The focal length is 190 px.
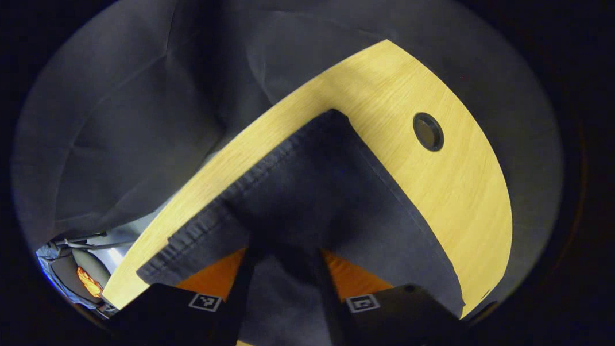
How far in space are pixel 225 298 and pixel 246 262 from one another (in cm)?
5.2

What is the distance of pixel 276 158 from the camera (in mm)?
161

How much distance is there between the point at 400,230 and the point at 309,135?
146 millimetres

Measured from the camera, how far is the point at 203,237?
0.13 metres

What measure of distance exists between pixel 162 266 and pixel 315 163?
7.83 inches

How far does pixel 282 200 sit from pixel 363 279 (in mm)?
93

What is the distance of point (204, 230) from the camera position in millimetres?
135

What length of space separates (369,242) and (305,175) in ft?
0.32

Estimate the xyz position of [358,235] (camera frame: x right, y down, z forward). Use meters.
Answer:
(0.048, 0.064, 0.157)

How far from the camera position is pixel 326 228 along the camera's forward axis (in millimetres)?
150

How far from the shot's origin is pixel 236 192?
15.2cm

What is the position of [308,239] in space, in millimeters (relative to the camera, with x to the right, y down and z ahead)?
(2, 63, 145)

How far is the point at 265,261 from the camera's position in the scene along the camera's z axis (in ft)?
0.45

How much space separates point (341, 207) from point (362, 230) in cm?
3.4

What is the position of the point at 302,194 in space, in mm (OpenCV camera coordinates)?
(-4, 20, 152)

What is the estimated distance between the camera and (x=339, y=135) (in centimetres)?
17.5

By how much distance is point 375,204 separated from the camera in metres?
0.17

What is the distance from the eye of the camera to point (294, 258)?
140mm
